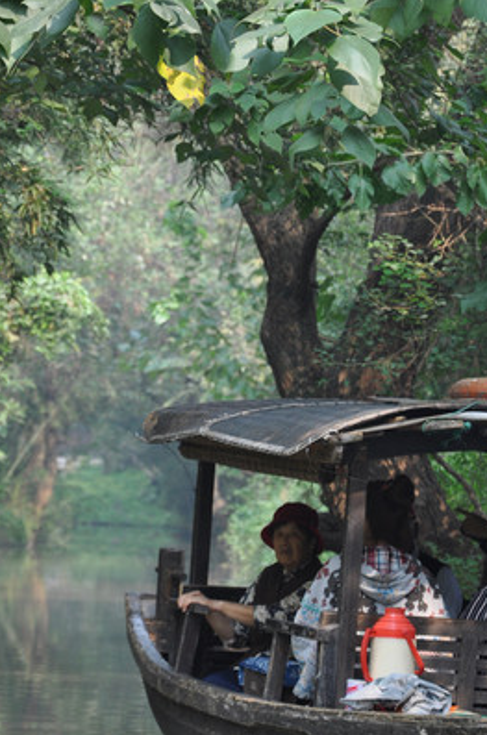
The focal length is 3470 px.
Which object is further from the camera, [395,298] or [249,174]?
[395,298]

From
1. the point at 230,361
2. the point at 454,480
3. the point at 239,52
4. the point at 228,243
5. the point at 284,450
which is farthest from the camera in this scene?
the point at 228,243

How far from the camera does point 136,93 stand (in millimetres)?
18403

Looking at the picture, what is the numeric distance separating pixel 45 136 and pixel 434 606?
1157cm

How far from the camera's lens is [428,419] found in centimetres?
1360

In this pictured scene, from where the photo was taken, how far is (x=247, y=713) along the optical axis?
1492cm

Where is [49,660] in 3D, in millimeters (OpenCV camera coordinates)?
(-1666, 2506, 29703)

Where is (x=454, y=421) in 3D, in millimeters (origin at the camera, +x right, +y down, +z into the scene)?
(824, 210, 13542)

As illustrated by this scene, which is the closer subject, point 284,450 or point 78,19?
point 284,450

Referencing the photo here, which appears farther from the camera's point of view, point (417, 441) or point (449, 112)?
point (449, 112)

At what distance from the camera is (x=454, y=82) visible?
798 inches

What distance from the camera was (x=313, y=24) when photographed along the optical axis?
28.9 feet

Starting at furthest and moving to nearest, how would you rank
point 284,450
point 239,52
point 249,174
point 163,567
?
1. point 163,567
2. point 249,174
3. point 284,450
4. point 239,52

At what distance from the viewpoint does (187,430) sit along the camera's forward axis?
1579 cm

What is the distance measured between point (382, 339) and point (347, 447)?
10.6 metres

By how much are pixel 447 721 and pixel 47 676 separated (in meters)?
14.4

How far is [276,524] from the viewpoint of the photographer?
16621mm

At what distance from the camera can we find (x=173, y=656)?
18578 mm

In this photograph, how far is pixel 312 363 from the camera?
25.4 metres

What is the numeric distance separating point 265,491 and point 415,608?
53.2m

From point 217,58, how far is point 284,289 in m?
15.7

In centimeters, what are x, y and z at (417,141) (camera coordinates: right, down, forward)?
(84, -109, 1679)

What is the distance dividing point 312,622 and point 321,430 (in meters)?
1.87
